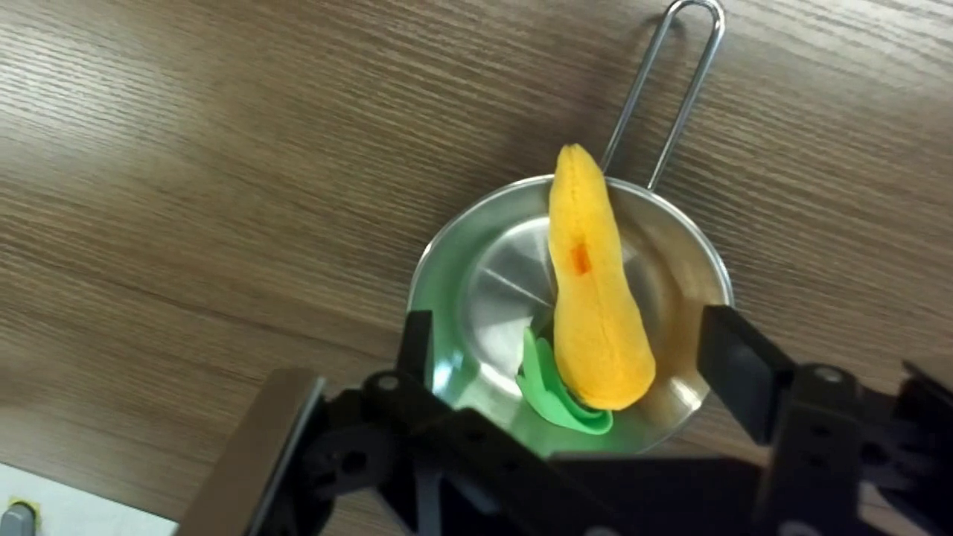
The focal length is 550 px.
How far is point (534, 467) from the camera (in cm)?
8.3
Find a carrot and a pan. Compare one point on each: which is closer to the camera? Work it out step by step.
Carrot: pixel (599, 327), depth ≈ 19.7 cm
Pan: pixel (510, 295), depth ≈ 25.1 cm
Compare the depths: 19.7 < 25.1
Closer: carrot
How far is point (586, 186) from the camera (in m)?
0.200
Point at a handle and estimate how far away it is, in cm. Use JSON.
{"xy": [635, 97], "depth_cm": 21.5}
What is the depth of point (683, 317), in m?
0.236
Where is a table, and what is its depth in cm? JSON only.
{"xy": [224, 186], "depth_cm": 25.8}
